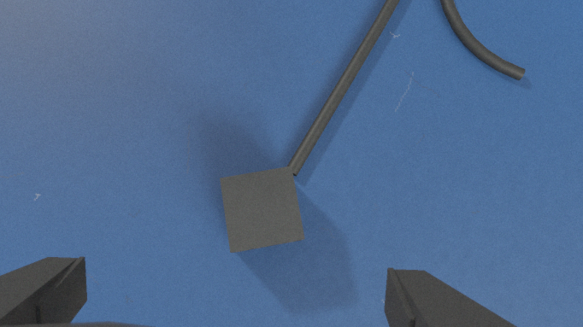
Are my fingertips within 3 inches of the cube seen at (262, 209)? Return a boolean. true
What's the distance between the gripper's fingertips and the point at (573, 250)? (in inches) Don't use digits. five inches
